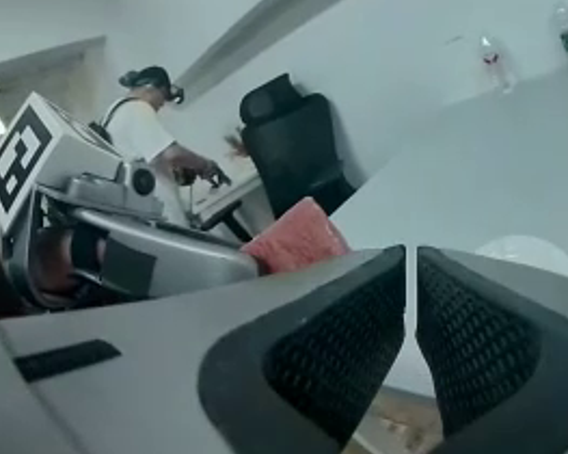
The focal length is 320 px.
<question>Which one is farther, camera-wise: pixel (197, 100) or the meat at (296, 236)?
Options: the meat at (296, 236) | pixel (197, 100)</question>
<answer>pixel (197, 100)</answer>
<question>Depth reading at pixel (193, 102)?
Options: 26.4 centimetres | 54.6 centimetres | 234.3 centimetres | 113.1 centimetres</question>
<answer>234.3 centimetres</answer>
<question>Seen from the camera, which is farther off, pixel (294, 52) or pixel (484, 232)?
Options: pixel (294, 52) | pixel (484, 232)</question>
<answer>pixel (294, 52)</answer>
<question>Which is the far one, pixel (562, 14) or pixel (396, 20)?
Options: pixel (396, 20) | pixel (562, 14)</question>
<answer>pixel (396, 20)</answer>
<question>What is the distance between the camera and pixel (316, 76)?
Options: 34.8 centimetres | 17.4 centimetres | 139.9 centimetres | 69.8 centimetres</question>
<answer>139.9 centimetres</answer>
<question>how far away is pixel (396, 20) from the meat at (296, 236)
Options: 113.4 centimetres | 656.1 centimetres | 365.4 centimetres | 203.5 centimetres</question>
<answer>113.4 centimetres</answer>
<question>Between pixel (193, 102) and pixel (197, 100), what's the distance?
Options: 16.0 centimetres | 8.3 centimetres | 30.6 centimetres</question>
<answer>8.3 centimetres</answer>
